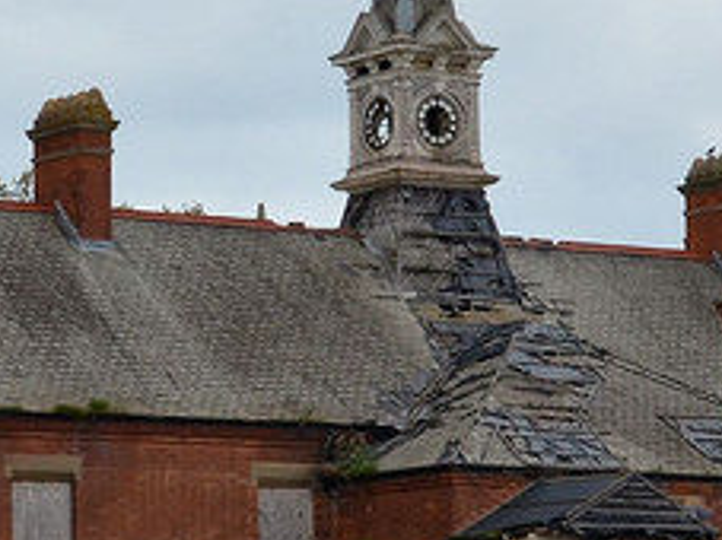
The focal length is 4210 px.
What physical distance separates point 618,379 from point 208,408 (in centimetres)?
571

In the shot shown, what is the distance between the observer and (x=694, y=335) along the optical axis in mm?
57565

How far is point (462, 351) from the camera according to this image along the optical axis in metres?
53.9

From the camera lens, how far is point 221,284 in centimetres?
5398

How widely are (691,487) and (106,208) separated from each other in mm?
8321

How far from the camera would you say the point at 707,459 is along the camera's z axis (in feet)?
172

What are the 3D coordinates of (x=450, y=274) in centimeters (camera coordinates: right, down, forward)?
(118, 6, 5570)

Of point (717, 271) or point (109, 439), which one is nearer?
point (109, 439)

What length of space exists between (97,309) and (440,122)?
6.54 meters

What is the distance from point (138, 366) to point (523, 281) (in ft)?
24.9

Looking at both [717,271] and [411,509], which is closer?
[411,509]

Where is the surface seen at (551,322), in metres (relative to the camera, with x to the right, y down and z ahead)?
(2.49, 0.69, 54.97)

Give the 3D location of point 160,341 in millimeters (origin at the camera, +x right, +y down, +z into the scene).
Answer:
(-2463, 881, 51937)

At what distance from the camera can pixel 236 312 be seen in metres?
53.3

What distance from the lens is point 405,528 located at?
165ft

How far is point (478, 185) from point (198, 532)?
7.89m

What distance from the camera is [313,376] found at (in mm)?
52473

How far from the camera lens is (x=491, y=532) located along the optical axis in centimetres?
4882

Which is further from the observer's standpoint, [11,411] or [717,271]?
[717,271]

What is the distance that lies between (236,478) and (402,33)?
26.2ft

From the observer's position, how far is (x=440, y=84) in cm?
5608
